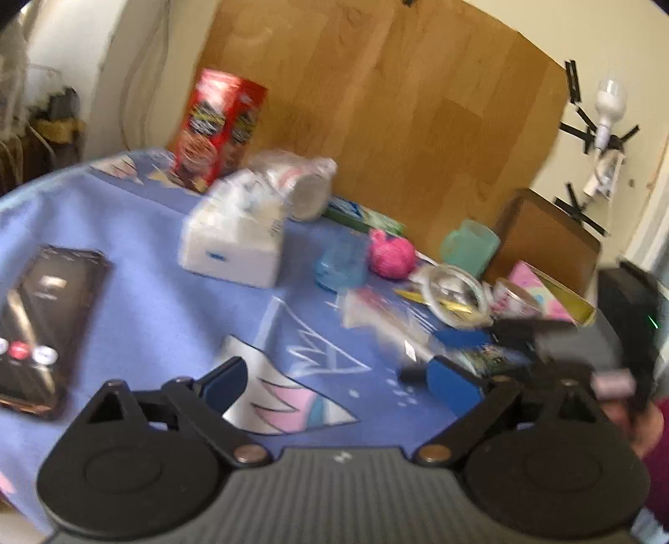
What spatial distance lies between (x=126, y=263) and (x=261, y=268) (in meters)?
0.124

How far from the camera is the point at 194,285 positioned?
24.3 cm

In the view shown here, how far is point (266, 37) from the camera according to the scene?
1.422ft

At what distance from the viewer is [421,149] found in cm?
54.6

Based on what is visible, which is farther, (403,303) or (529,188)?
(529,188)

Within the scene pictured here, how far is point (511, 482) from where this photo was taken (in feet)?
0.155

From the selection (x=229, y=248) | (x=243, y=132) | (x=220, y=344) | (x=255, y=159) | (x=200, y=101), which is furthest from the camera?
(x=255, y=159)

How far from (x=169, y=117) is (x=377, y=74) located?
0.426m

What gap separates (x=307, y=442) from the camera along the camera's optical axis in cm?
16.9

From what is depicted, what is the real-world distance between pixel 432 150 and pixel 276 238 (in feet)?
1.360

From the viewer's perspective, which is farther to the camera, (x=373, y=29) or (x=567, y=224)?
(x=567, y=224)

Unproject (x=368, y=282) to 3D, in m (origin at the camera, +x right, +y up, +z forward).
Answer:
(0.030, 0.008, 0.377)

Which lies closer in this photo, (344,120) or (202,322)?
(202,322)

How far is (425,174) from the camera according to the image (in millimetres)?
571

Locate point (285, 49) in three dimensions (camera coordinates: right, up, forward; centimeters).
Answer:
(-10.8, 44.6, 45.0)

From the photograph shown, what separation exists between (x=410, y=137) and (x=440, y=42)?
8.39 inches

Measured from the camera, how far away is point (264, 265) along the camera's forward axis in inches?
10.19

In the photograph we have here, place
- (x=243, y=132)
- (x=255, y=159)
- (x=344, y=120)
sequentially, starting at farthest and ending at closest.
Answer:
(x=344, y=120), (x=255, y=159), (x=243, y=132)

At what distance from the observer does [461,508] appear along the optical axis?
44 mm

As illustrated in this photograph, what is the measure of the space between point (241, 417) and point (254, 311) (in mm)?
103

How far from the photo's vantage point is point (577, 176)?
1.768 feet

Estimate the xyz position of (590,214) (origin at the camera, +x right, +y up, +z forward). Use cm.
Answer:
(61.1, 18.4, 57.8)

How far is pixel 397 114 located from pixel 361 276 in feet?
1.191
